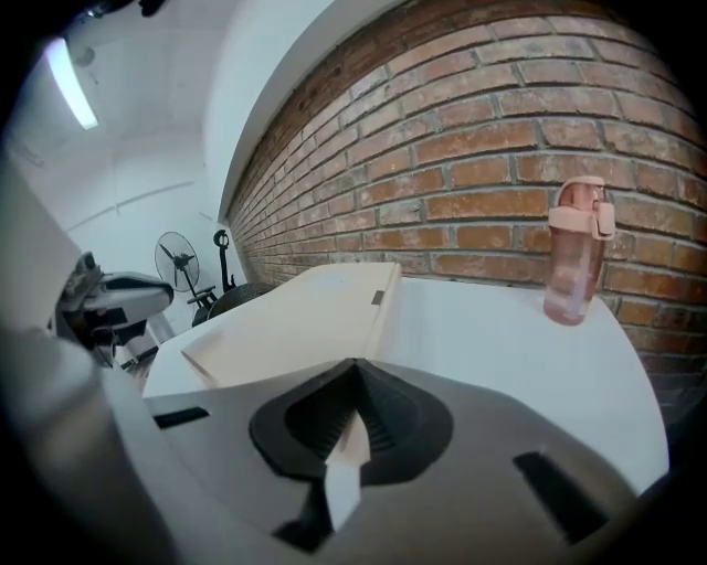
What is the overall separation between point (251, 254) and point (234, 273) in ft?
3.35

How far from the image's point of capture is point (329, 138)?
1.327ft

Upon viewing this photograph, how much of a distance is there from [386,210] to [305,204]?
36.3cm

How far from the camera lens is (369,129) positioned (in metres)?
0.32

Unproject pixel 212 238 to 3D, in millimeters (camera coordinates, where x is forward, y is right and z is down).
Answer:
(1935, -2079, -571)

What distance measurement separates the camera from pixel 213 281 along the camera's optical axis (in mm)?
1973

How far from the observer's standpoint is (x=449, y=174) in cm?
26.2

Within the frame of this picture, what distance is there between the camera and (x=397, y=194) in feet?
1.15

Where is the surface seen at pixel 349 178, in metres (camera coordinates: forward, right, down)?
(0.418, -0.018, -0.277)

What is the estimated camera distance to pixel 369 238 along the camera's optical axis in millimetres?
453

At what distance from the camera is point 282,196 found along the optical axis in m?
0.70

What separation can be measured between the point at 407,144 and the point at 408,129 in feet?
0.10

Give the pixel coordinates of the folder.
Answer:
(297, 321)

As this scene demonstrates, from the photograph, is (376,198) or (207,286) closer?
(376,198)

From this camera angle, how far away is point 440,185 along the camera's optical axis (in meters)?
0.28

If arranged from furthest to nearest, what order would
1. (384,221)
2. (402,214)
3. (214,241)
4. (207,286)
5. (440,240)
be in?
(207,286) → (214,241) → (384,221) → (402,214) → (440,240)

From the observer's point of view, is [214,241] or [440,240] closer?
[440,240]

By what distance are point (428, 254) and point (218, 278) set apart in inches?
107.35
